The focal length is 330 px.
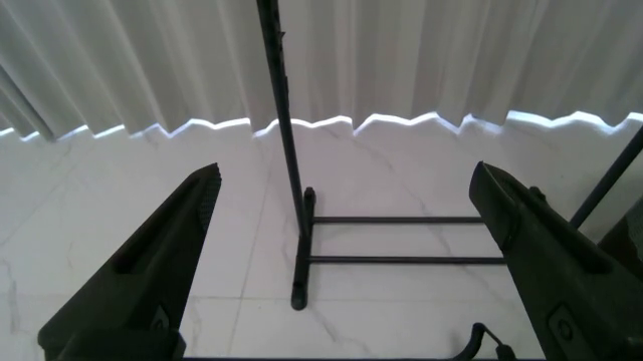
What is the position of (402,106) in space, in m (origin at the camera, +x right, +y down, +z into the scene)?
(0.336, -0.308, 1.340)

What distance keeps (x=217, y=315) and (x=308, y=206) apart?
0.413m

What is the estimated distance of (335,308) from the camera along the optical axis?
2.719 ft

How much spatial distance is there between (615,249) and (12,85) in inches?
81.75

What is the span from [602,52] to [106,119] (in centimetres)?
197.9

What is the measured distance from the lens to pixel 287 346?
0.767m

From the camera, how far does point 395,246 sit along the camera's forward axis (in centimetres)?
95.3

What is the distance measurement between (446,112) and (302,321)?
998mm

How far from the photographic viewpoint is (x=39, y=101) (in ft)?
4.398

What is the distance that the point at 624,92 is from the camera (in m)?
1.241

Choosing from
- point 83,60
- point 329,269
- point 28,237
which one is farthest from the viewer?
point 83,60

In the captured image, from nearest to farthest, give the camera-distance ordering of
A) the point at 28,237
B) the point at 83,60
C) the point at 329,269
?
the point at 329,269 → the point at 28,237 → the point at 83,60

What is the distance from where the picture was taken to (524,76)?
4.030ft

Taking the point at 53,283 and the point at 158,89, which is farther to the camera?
the point at 158,89

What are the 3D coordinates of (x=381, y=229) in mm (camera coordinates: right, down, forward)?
(185, 146, 996)

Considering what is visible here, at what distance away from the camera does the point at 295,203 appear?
818mm

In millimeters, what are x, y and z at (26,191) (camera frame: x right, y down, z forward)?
(-1116, 36, 1217)

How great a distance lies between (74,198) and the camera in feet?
3.863

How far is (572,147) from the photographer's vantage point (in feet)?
4.038

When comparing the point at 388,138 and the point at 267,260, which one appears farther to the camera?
the point at 388,138

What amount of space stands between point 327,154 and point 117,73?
893 mm

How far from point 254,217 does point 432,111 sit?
850 mm

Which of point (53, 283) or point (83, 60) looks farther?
point (83, 60)
